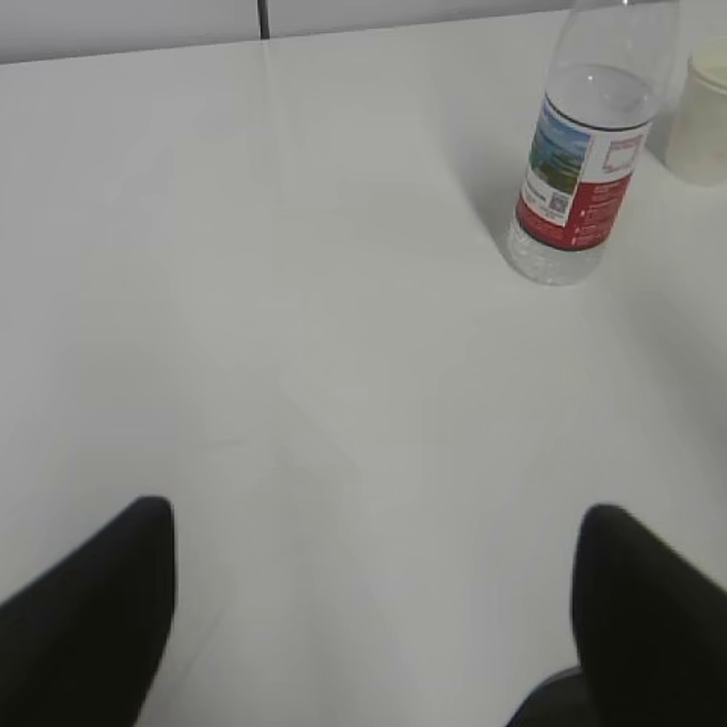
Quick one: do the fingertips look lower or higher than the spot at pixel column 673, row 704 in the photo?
In the photo, the fingertips appear higher than the spot at pixel column 673, row 704.

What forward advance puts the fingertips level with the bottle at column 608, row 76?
0.301 m from the fingertips.

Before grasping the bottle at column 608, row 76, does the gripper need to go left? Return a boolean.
false

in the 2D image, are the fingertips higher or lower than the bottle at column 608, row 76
The fingertips are lower in the 2D image.

